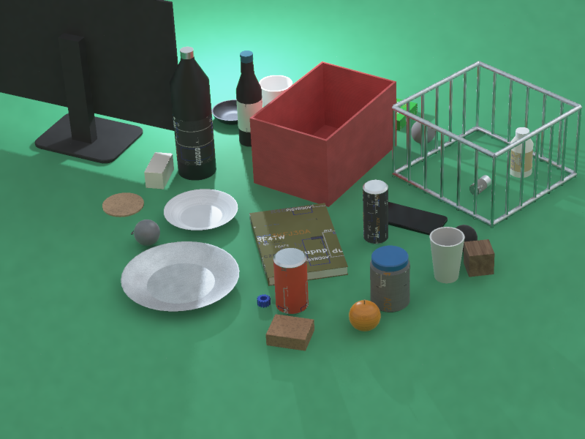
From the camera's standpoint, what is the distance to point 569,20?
162.62 inches

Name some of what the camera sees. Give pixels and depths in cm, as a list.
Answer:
- monitor [91,69]: 359.0 cm
- block [478,257]: 317.2 cm

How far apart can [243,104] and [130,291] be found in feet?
2.08

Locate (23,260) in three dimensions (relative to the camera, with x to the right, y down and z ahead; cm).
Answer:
(-57.1, 8.6, 331.0)

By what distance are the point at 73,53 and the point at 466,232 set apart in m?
1.00

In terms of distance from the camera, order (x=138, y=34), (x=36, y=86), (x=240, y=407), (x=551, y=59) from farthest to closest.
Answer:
(x=551, y=59)
(x=36, y=86)
(x=138, y=34)
(x=240, y=407)

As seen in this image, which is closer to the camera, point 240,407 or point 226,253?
point 240,407

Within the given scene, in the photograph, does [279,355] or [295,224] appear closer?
[279,355]

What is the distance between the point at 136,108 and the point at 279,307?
0.73 m

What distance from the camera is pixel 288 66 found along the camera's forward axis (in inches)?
156.58

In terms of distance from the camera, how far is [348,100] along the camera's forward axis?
11.956 feet

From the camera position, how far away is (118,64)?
11.630 ft

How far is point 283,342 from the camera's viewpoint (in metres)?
3.02

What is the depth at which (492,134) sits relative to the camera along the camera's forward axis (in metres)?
3.64

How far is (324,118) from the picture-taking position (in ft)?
12.18

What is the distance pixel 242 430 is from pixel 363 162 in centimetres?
88.8

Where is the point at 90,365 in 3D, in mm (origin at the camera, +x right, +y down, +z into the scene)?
(-391, 282, 3007)

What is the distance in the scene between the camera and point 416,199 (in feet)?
11.30
